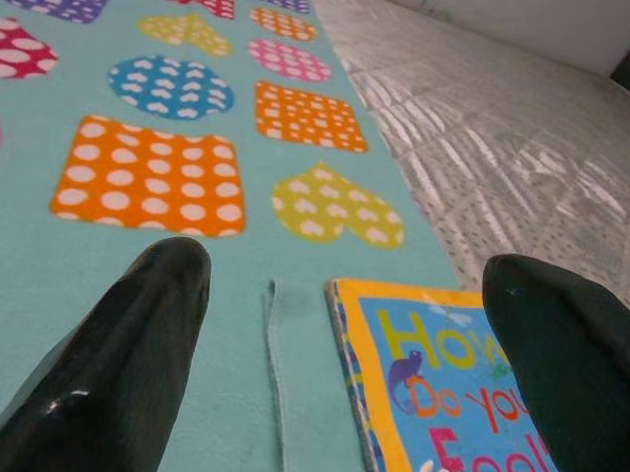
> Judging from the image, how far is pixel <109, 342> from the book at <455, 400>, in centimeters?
25.6 centimeters
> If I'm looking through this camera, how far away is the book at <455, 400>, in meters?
0.270 meters
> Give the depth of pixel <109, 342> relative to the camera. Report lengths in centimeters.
6.2 centimeters
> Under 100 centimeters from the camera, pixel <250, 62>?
yes
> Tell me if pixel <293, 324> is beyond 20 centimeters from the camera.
yes
